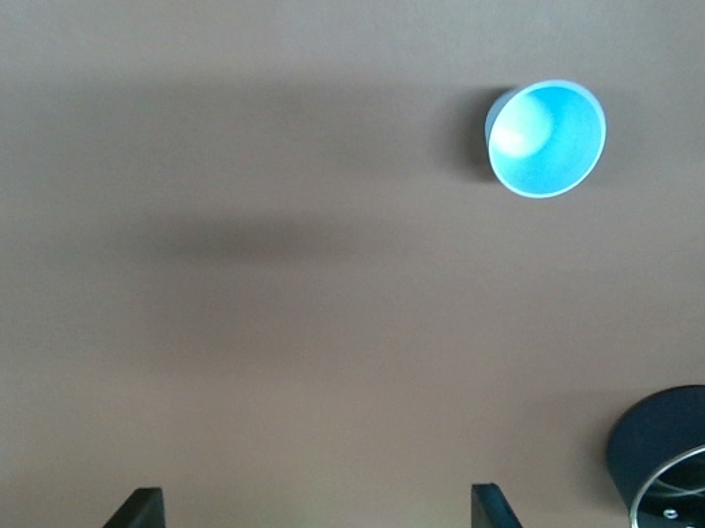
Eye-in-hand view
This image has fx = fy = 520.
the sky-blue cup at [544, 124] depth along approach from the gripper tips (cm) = 27.0
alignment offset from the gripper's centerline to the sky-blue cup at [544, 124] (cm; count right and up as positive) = +16.5, +17.0
